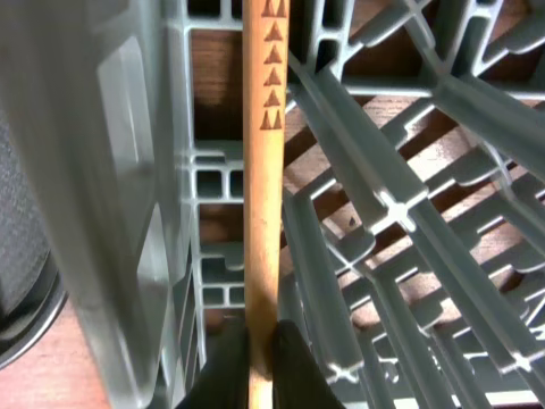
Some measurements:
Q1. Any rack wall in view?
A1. Yes

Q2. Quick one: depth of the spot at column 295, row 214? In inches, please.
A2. 6.0

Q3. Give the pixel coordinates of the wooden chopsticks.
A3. column 263, row 170

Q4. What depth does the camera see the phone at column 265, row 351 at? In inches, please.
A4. Not in frame

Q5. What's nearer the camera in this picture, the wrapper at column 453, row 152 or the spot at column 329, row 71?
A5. Not in the image

